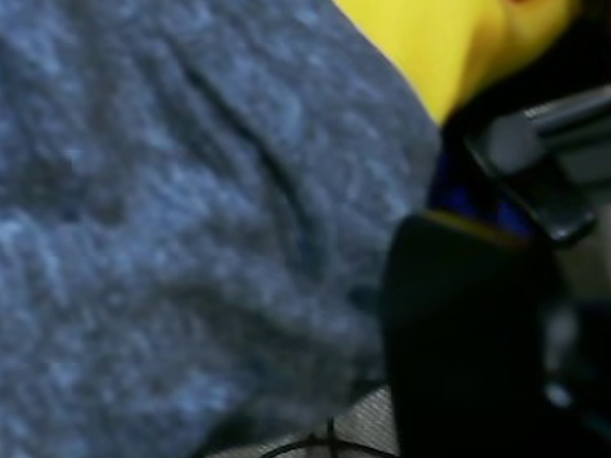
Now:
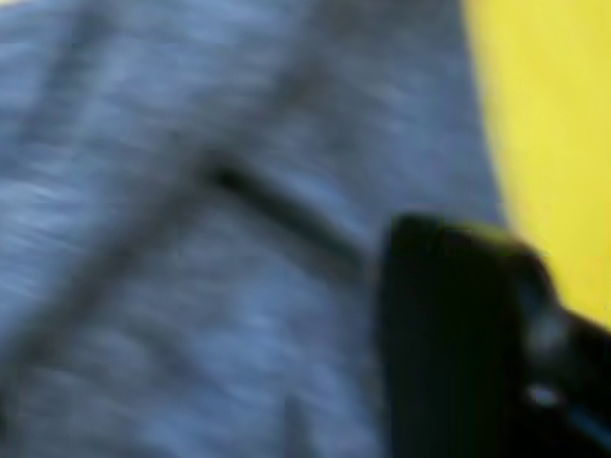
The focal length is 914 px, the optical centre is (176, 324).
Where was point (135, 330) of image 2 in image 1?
out of view
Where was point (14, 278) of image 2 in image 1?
out of view
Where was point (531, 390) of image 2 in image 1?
on the gripper
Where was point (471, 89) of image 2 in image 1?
out of view
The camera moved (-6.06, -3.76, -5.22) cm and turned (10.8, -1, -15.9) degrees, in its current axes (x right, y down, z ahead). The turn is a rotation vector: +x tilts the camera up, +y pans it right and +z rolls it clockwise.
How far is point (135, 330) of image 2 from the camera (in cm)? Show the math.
In image 1: out of view, so can't triangulate
Estimated depth: about 18.2 cm
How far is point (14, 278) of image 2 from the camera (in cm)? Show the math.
In image 1: out of view, so can't triangulate
Estimated depth: about 15.4 cm
